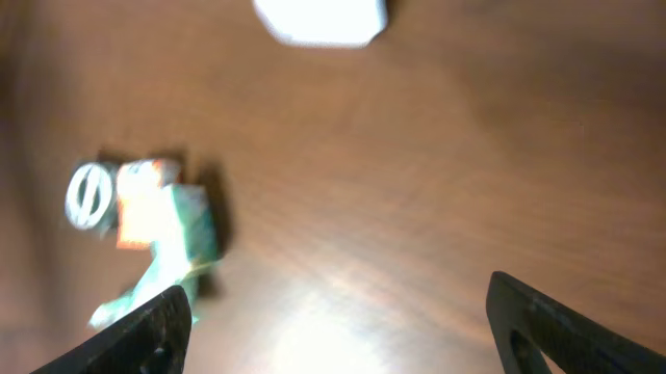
(1) camera distance: the point at (128, 344) less than the point at (275, 349)? Yes or no?
Solution: yes
(2) camera distance: the point at (595, 202) less than the point at (37, 245)? Yes or no?
Solution: yes
(3) camera distance: the point at (21, 128) less than the point at (394, 114)? Yes or no?
Solution: no
(4) Checking: how far is the point at (143, 294) from my camera right now? [cm] No need to be exact.
Solution: 30
(5) What distance separates the point at (275, 349) from the point at (143, 294)? [cm] No need to be exact.
Solution: 13
